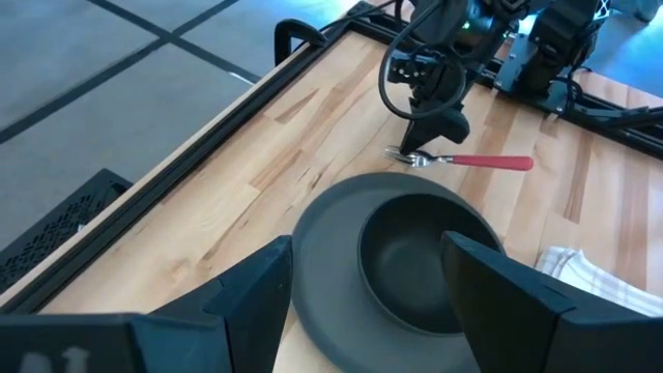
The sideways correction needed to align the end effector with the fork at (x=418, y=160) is 0.112 m right.
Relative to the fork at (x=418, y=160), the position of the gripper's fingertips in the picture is lower.
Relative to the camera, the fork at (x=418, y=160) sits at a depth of 0.500 m.
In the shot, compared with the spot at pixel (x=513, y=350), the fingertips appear higher.
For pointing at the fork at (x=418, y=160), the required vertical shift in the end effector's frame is down.
